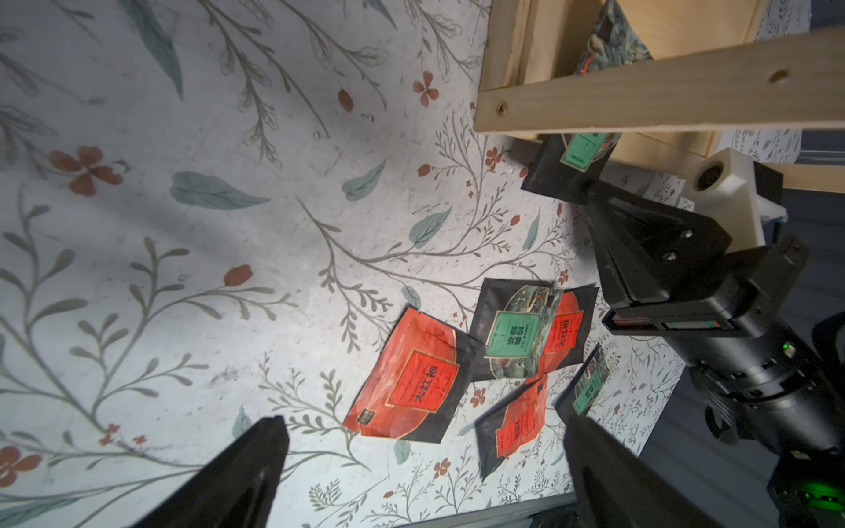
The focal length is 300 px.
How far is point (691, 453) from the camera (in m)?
0.588
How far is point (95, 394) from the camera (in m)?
0.113
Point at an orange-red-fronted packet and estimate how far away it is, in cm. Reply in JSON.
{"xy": [418, 382], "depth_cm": 19.8}
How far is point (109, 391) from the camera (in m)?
0.115
